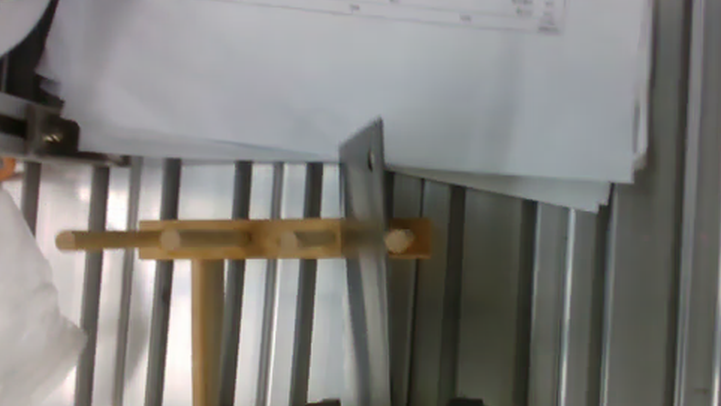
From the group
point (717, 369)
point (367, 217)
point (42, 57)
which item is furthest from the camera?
point (42, 57)

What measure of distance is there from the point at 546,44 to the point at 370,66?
0.095 metres

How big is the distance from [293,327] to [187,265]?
0.068 m

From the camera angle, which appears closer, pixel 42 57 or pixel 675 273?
pixel 675 273

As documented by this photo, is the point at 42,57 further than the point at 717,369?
Yes

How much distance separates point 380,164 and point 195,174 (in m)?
0.145

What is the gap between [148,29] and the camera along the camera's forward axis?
0.380m

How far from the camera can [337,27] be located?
1.219 feet

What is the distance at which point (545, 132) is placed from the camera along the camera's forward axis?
35.1 centimetres

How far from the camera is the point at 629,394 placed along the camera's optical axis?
0.349m

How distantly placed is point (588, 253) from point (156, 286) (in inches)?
9.37

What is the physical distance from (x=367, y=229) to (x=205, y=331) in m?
0.121

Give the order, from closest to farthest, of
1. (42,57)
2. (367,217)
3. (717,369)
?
(367,217), (717,369), (42,57)

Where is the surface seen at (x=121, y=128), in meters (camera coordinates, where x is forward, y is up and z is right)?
(0.369, 0.039, -0.126)

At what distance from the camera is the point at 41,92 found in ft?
1.288

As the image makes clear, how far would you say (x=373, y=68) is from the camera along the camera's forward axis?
367 millimetres

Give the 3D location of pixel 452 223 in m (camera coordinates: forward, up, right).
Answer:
(0.367, -0.011, 0.050)

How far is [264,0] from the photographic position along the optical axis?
1.239 feet

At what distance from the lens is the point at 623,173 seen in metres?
0.340

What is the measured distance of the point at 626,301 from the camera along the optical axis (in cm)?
35.2

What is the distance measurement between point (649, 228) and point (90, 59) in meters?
0.314

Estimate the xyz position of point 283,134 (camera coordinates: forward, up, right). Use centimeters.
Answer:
(36.6, 3.7, -4.1)

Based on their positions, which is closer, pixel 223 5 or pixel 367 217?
pixel 367 217
